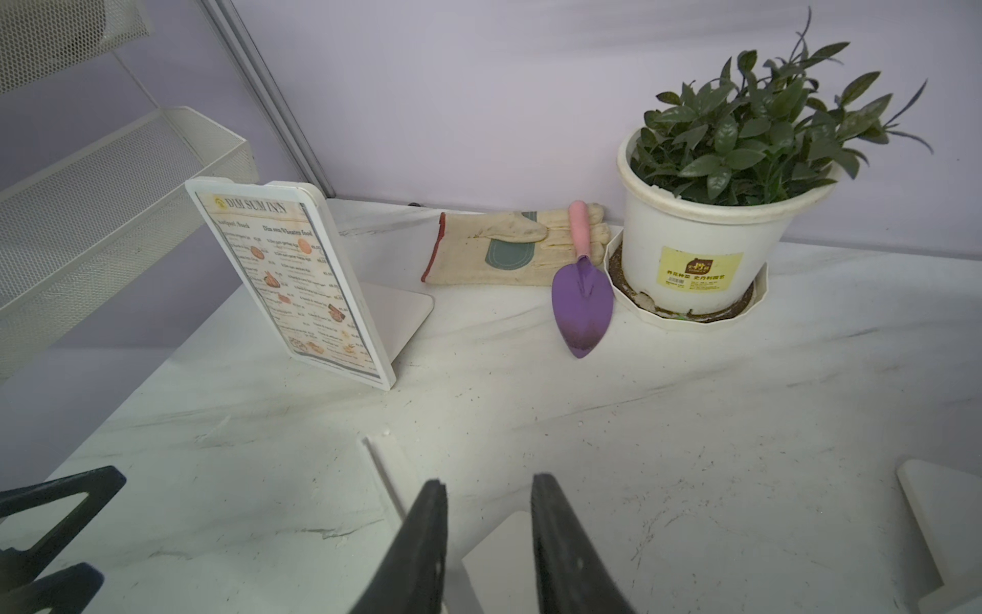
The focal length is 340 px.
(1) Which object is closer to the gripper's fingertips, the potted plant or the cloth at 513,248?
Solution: The potted plant
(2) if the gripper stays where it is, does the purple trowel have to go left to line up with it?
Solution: Yes
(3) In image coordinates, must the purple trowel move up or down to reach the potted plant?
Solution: Up
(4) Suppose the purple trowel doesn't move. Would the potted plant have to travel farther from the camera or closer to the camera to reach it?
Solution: Farther
